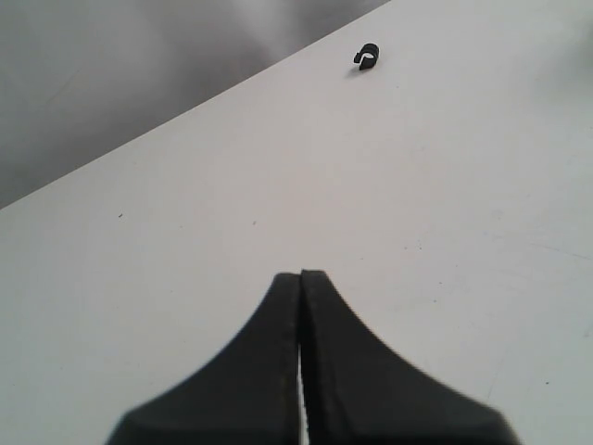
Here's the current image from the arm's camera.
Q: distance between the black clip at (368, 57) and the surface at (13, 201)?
567mm

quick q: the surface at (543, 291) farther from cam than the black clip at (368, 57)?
no

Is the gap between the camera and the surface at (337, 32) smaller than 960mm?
yes

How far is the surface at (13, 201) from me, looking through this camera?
701mm

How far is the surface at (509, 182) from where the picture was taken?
319mm

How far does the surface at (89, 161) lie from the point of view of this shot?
699mm

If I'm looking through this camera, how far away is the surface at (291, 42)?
690mm

